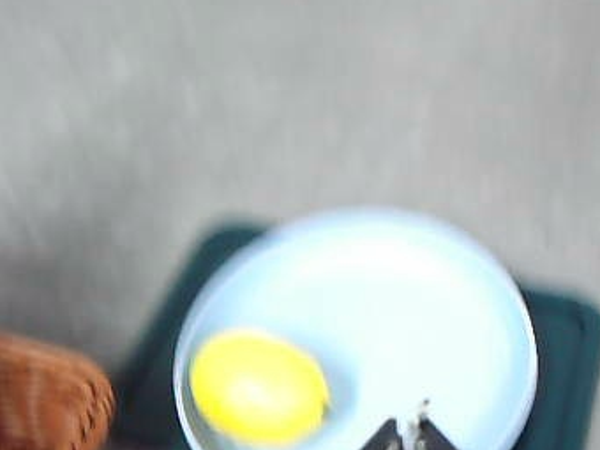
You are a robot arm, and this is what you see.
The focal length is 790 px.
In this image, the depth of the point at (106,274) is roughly 54.1 centimeters.
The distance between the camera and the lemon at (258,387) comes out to 39.6 centimeters.
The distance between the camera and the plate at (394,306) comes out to 47.1 centimeters.
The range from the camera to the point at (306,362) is 40.6 centimeters.
